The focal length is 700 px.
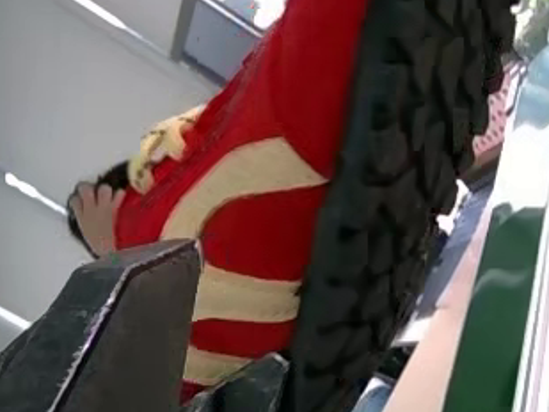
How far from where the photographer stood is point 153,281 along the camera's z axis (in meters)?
0.085

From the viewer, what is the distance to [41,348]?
0.224 feet

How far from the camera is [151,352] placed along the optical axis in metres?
0.082

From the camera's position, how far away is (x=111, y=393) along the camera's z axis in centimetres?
7.0

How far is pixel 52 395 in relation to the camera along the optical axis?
6.2 cm

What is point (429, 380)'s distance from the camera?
66.6cm

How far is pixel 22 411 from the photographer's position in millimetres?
61

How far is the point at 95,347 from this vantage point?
0.068 metres
